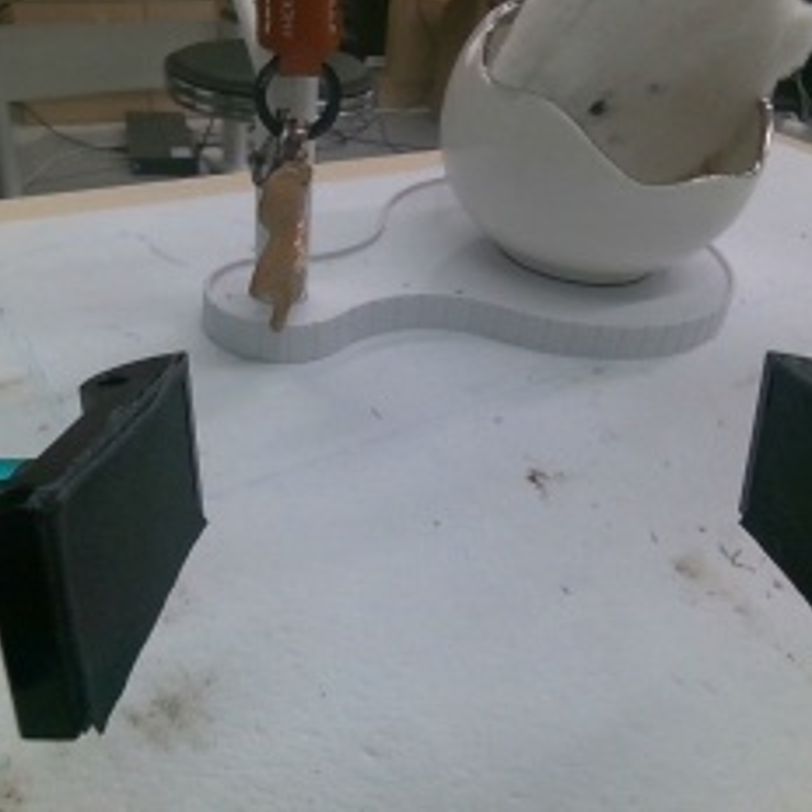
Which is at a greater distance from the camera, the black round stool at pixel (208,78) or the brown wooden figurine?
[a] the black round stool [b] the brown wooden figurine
[a]
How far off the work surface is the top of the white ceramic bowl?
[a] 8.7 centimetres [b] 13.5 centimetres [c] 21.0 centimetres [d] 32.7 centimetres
[a]
